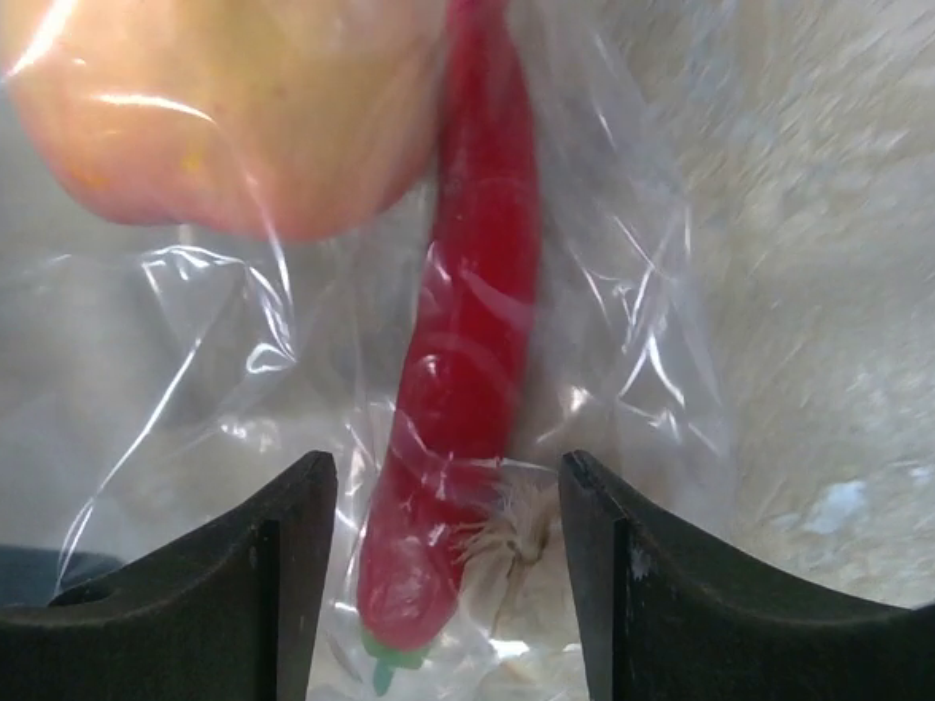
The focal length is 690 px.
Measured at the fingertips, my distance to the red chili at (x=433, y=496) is 21 mm.
